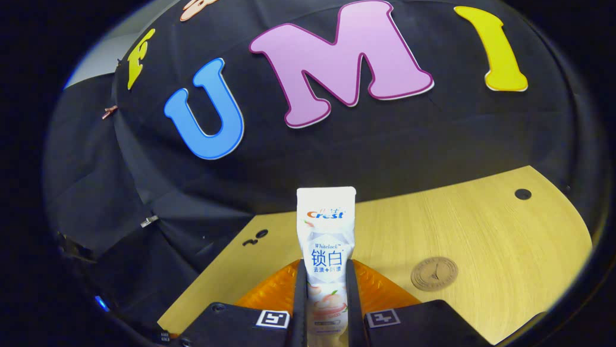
Operator: From the camera, how far is the point at (x=305, y=247) (cm)? Leave out the unit.
Robot: 12.8
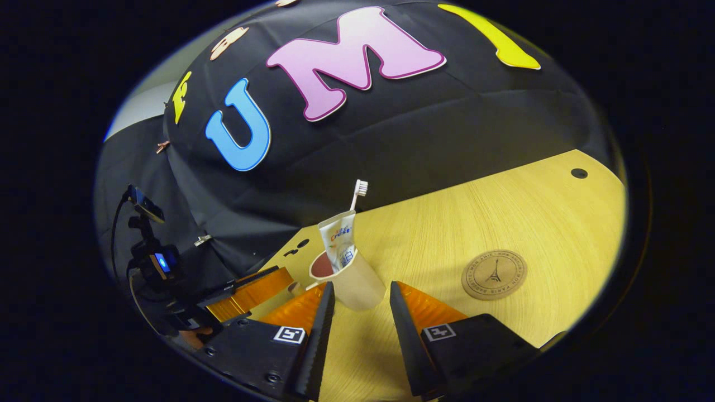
Operator: From the camera, how far is the cup @ (x=354, y=282) (cm)? Leave out the unit.
Robot: 19.0
